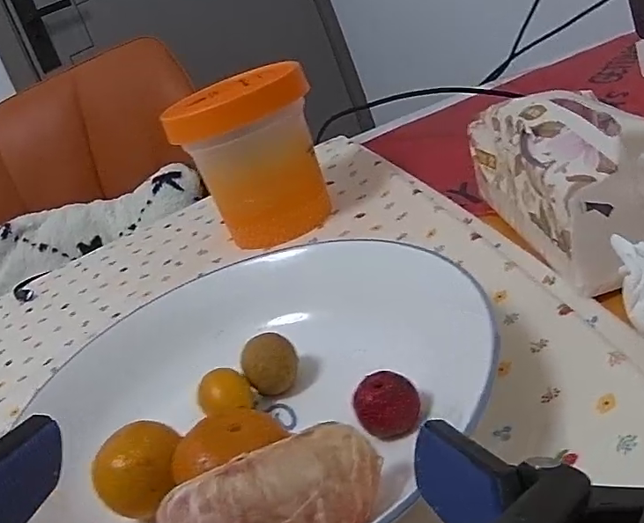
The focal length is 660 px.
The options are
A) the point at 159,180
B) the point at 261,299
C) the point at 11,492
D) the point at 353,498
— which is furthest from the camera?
the point at 159,180

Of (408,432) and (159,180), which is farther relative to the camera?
(159,180)

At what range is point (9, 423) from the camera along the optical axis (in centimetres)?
33.6

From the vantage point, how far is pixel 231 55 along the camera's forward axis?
1687 mm

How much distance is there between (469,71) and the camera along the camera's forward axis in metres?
1.259

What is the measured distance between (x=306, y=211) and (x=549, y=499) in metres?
0.361

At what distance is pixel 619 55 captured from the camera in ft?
1.845

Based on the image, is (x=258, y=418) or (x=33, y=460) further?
(x=258, y=418)

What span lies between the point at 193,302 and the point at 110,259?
0.235m

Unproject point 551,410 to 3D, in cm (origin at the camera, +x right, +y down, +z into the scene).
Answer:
(8.2, 5.2, 21.9)

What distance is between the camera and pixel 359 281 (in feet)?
0.966

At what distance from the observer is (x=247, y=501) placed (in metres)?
0.180

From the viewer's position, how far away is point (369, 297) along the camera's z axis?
28.8cm

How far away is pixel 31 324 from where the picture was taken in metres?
0.459

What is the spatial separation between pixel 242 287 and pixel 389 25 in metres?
1.296

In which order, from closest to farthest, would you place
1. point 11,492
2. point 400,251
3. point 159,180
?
point 11,492 < point 400,251 < point 159,180

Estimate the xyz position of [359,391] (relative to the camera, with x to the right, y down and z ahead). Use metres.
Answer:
(0.014, 0.045, 0.229)

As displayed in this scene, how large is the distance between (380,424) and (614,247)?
0.109 metres

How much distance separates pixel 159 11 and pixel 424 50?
2.283 feet

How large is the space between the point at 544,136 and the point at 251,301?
0.159m

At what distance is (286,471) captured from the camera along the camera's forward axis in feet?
0.613

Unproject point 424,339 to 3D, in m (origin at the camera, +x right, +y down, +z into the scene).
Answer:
(0.040, 0.030, 0.255)

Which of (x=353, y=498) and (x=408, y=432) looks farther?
(x=408, y=432)
